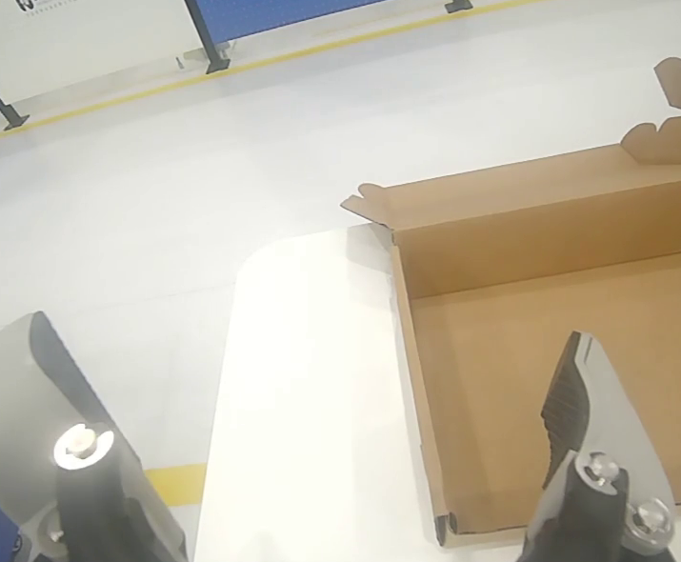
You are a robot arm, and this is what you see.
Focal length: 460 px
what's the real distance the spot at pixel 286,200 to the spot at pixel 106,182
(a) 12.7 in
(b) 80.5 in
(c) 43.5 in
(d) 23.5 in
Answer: c
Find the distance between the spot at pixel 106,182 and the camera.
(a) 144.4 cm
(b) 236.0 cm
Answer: b
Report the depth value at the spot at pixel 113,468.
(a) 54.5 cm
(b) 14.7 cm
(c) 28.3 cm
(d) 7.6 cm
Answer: d
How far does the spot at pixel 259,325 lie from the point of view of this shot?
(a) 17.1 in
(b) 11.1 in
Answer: a
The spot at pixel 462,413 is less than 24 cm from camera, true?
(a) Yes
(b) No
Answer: b
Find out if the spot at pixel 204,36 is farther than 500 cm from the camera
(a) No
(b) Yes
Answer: a
